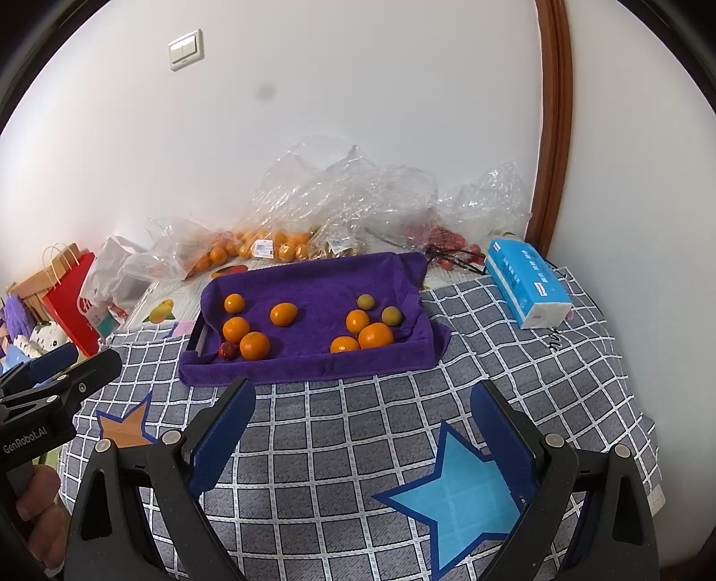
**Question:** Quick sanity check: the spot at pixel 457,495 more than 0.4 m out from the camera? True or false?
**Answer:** False.

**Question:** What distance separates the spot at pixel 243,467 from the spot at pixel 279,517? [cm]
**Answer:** Looks like 6.8 cm.

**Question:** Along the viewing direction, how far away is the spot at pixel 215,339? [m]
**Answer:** It's 0.371 m away.

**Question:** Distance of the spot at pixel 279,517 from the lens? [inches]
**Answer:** Around 7.7 in.

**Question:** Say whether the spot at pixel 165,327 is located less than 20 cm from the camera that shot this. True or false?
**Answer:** False.

